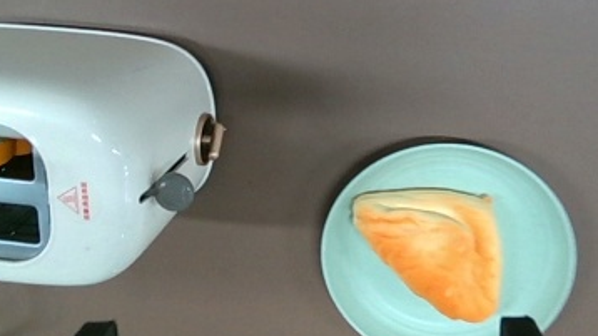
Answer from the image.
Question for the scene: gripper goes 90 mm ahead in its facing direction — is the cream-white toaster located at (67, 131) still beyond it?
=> yes
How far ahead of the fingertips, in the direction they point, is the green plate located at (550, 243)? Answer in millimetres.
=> 349
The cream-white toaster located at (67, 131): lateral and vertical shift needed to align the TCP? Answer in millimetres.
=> 153 left, then 5 up
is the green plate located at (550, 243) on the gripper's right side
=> yes
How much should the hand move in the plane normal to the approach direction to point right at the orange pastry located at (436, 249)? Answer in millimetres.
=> 69 right, then 108 down
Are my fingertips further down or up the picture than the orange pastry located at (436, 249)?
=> down
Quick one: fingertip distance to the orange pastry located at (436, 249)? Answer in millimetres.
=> 345
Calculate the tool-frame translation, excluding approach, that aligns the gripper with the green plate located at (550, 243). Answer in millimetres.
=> 164 right, then 113 down
